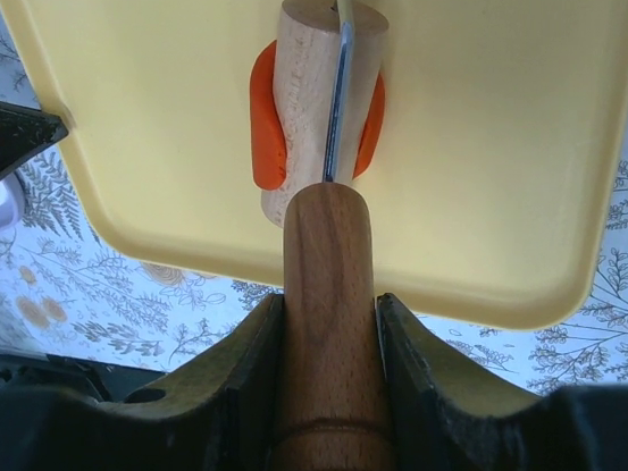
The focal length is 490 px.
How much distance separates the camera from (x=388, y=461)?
94 mm

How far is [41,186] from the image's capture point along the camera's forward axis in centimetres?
36.7

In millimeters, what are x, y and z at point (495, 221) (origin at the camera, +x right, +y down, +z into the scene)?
(84, -6, 224)

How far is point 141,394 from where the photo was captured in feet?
0.252

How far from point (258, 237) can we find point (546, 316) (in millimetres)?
164

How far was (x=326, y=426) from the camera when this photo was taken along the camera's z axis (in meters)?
0.101

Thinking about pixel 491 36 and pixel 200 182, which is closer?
pixel 491 36

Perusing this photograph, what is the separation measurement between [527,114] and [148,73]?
193 millimetres

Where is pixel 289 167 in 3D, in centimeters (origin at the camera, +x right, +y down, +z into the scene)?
(-1.0, -2.8, 20.5)

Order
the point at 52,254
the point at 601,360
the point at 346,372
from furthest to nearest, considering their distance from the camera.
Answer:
the point at 52,254
the point at 601,360
the point at 346,372

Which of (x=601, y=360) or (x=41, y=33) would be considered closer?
(x=601, y=360)

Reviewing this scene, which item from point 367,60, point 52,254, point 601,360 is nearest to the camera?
point 367,60

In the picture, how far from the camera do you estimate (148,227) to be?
0.337 metres

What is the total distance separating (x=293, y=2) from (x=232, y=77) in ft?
0.246

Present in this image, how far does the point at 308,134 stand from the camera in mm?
191

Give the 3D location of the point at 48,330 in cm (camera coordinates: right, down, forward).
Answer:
(-26.0, 9.4, 49.0)

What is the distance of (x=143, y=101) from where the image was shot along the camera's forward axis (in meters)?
0.279

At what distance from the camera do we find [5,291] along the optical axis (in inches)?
19.06

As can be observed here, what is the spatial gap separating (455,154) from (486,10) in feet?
0.195

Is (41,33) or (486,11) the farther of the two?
(41,33)

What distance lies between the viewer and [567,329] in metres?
0.238

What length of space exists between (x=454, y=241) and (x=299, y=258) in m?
0.125

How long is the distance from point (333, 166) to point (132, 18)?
0.154m
